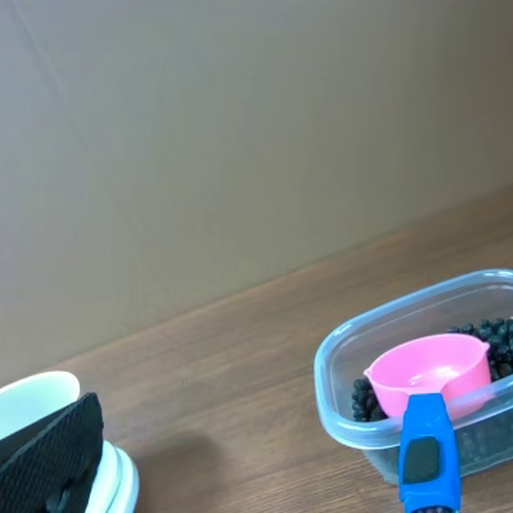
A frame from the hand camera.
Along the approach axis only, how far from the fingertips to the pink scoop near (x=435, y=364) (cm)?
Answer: 16.7
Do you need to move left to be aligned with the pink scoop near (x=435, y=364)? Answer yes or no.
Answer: No.
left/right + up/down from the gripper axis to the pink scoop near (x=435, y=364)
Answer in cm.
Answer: 6.8 to the right and 11.4 down
